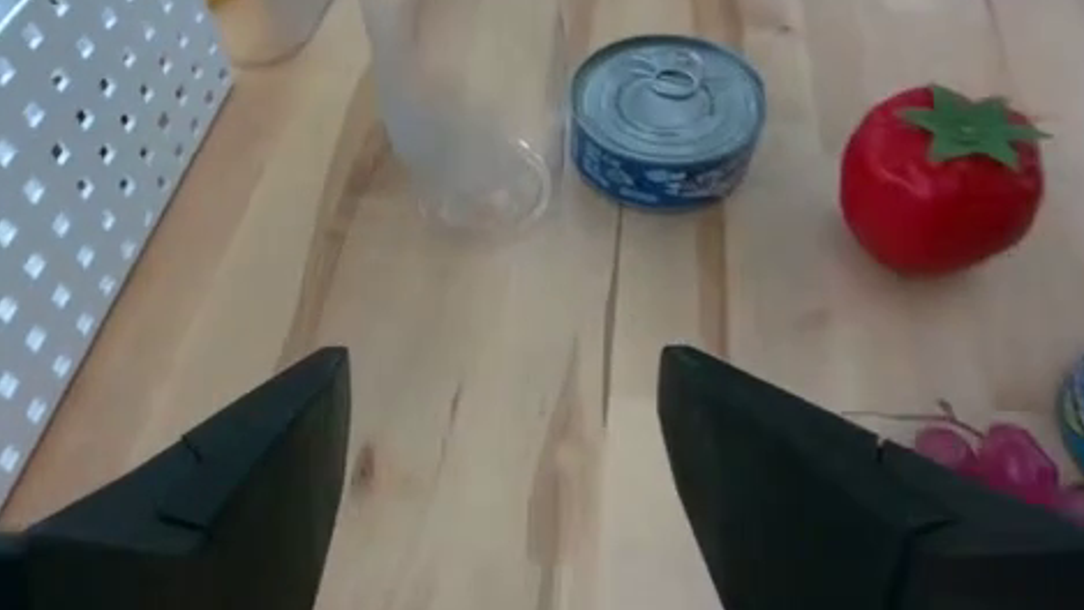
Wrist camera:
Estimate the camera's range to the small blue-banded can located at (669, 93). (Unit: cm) 33.1cm.
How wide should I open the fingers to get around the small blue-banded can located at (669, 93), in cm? 7.8cm.
